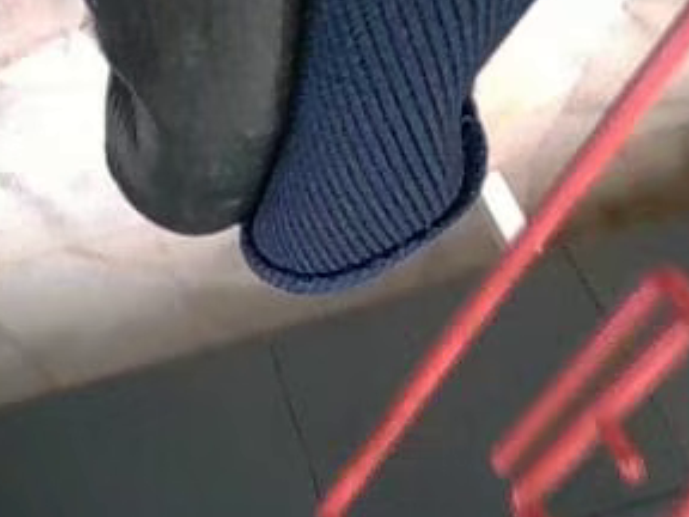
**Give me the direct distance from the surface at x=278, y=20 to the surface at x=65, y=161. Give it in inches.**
My estimate is 40.7 in.

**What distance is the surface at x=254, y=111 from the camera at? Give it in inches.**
It's about 3.0 in away.

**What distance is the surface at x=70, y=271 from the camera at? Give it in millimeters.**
Looks like 1203 mm.

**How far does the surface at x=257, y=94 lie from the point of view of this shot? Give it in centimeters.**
Around 7.6 cm.

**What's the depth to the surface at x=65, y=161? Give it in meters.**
Close to 1.059 m.

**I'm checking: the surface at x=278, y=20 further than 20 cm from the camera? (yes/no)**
no

